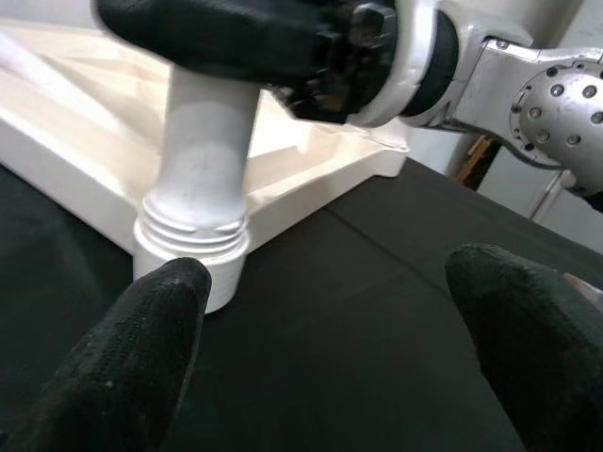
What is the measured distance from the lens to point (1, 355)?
15.0 centimetres

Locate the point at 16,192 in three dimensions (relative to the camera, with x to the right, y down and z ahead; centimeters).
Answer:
(-17.7, -2.0, 23.3)

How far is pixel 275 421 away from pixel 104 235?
0.144 metres

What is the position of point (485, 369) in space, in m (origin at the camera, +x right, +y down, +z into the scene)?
(0.039, 0.031, 0.082)

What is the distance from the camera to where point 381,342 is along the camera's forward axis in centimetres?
21.9

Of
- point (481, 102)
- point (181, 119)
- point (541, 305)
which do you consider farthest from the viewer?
point (481, 102)

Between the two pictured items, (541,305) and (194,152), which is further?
(194,152)

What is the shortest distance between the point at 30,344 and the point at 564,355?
0.184 m

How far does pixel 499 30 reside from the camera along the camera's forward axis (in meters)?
0.170

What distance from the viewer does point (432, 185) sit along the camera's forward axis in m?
0.495

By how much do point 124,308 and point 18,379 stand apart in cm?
11.2

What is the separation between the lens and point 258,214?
0.760 feet

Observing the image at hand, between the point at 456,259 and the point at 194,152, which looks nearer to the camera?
the point at 456,259

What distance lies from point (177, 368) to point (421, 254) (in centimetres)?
28.0

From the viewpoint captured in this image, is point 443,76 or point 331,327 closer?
point 443,76

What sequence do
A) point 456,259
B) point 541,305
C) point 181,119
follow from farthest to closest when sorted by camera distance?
point 181,119 > point 456,259 > point 541,305

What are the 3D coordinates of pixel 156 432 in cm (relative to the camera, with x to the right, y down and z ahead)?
(-2.6, 3.6, 6.7)

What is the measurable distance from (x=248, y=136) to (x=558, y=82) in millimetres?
142

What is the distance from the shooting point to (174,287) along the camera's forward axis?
0.081 m

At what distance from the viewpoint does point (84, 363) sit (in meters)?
0.060

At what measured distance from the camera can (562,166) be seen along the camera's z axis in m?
0.188

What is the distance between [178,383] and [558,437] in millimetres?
67

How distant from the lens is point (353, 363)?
0.655 ft
